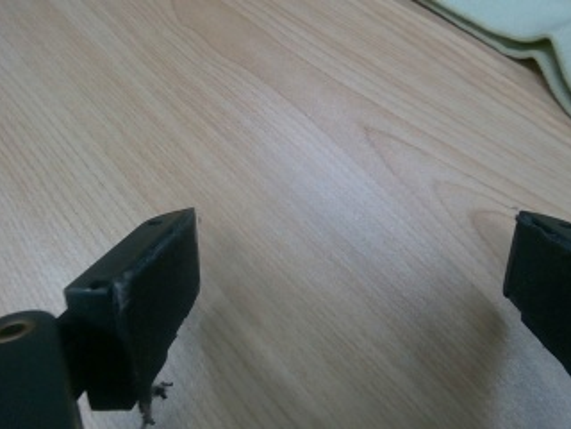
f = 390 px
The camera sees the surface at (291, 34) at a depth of 17 centimeters.
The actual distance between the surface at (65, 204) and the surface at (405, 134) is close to 12 centimeters.
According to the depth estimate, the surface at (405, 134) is 13 centimeters from the camera.
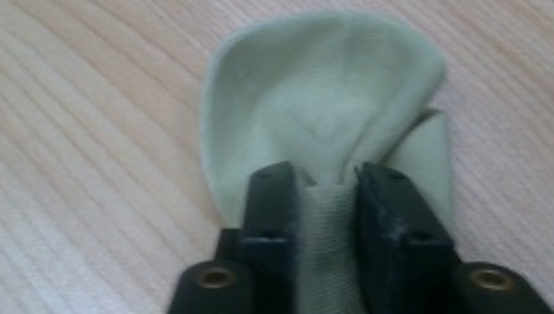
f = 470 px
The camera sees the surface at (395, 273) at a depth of 8 centimeters.
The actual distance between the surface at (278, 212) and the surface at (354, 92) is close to 4 centimeters.
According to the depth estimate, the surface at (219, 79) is 11 centimeters from the camera.
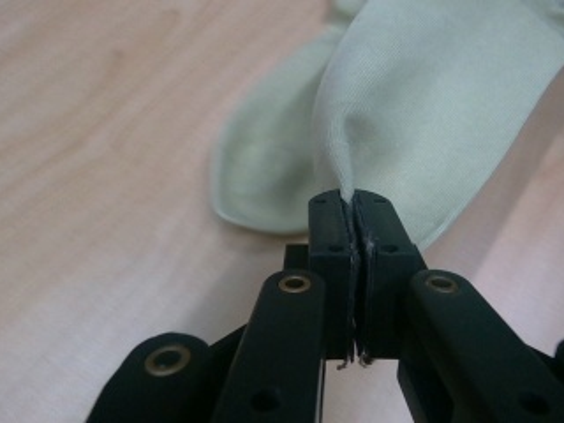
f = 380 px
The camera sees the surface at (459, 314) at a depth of 6 centimeters.
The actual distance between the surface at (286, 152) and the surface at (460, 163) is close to 8 centimeters.
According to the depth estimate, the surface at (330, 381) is 15 centimeters from the camera.
